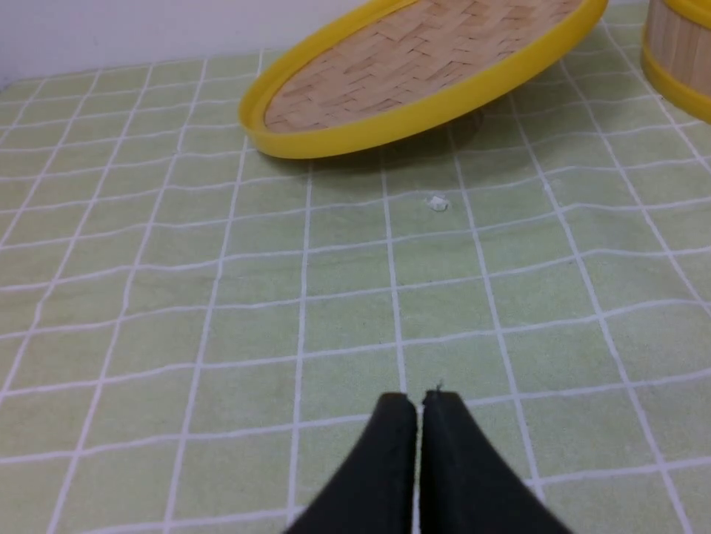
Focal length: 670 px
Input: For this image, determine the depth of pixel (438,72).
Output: 0.472 m
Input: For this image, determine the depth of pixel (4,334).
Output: 0.358 m
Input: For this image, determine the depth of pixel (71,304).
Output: 0.370 m
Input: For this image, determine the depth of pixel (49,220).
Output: 0.434 m
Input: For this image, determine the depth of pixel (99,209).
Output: 0.436 m
